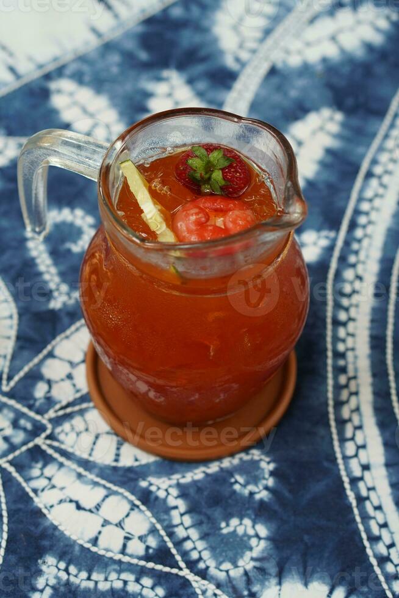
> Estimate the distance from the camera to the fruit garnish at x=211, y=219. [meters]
0.482
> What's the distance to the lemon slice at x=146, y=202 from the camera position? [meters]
0.487
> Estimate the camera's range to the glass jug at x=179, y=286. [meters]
0.477
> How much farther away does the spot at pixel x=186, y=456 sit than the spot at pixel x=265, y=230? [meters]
0.092
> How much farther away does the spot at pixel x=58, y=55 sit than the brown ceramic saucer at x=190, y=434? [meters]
0.149
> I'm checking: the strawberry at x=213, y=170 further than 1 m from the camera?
no
